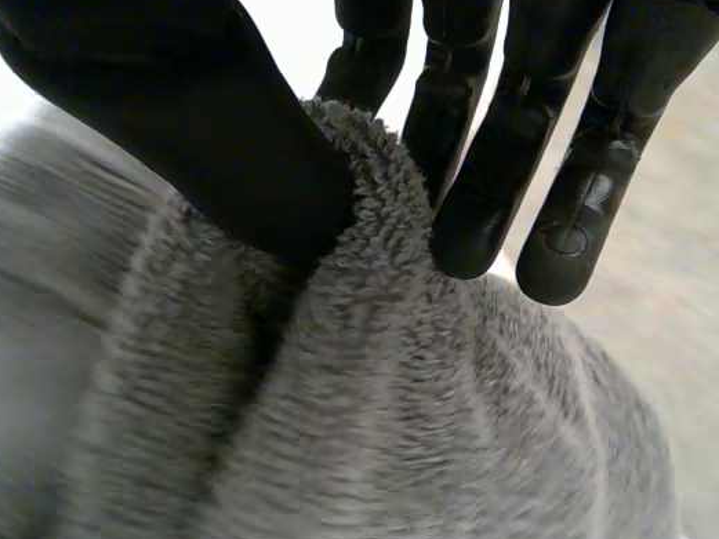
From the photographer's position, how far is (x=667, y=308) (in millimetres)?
604

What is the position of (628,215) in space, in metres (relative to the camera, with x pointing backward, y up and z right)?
(-0.669, 0.068, 0.338)

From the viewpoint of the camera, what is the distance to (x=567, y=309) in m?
0.68

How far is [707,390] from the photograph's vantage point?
1.803 feet

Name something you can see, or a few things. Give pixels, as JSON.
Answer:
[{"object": "towel", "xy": [360, 485]}]

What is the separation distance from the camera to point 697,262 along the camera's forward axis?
597 millimetres

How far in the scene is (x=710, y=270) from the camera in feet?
1.92

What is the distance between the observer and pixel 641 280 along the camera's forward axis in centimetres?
63.3

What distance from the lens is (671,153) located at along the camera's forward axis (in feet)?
2.15

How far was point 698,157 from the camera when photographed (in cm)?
63.2
